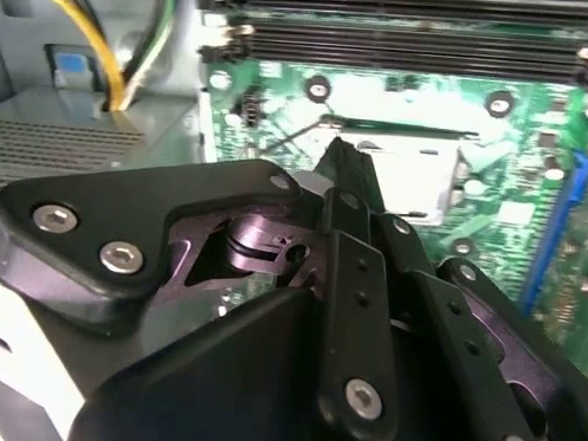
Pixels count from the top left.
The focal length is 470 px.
Q1. Compute the depth of the cpu at (411, 172) in camera coordinates.
A1. Roughly 0.207 m.

Q2. The spot at (241, 190) is it farther from camera than the spot at (353, 365)? Yes or no?
A2. Yes.

Q3. Is the spot at (304, 186) more in the foreground than the spot at (161, 203)? Yes or no?
A3. No.

Q4. Tell me the distance from the viewpoint to the spot at (286, 351).
A4. Roughly 0.075 m.

Q5. How far away does the spot at (191, 23) sit from the point where this was shot?
A5. Roughly 0.201 m.

Q6. How far into the scene is the spot at (376, 208), counting from the camera?
A6. Roughly 0.133 m.

Q7. So how far is the spot at (191, 23) from the cpu at (411, 172)?
A7. Roughly 0.117 m.

